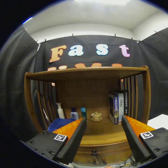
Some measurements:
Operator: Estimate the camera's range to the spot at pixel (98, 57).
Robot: 41.0 inches
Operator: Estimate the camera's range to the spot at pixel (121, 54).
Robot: 41.0 inches
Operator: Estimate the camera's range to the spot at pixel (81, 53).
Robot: 41.1 inches
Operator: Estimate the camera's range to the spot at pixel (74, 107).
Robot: 23.6 inches
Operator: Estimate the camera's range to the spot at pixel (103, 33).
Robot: 45.4 inches
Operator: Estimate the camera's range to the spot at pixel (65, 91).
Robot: 24.1 inches
